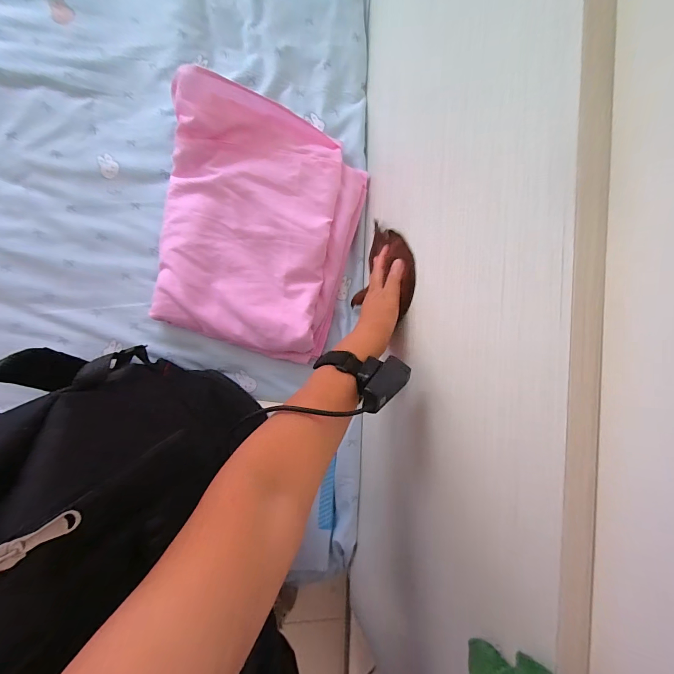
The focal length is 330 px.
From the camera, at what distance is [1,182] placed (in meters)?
0.557

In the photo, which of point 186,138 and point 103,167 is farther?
point 103,167

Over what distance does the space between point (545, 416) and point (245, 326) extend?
451mm

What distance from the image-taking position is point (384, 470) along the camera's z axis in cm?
50.2

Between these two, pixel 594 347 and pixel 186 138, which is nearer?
pixel 594 347

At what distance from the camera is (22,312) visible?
56.4 cm

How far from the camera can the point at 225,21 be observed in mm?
587

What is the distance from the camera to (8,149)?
1.824ft

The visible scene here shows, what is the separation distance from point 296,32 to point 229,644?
83.6cm

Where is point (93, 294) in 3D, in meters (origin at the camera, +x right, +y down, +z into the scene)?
(-0.430, -0.076, 0.579)

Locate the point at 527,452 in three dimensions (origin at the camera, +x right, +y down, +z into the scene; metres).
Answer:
(0.151, 0.092, 0.260)

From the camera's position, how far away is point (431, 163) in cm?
50.8

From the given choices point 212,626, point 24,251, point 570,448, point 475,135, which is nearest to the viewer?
point 212,626

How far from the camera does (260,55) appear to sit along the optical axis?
586 mm

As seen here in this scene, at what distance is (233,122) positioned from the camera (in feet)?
1.695

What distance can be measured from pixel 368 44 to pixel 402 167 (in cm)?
26.9

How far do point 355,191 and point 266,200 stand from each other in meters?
0.150

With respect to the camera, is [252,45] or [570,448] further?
[252,45]

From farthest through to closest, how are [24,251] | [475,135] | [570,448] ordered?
[24,251], [475,135], [570,448]

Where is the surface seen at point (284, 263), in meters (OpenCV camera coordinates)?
(-0.088, -0.123, 0.549)

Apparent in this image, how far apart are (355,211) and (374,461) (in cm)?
42.4

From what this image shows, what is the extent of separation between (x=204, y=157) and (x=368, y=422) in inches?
20.09

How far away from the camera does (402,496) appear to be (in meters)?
0.450
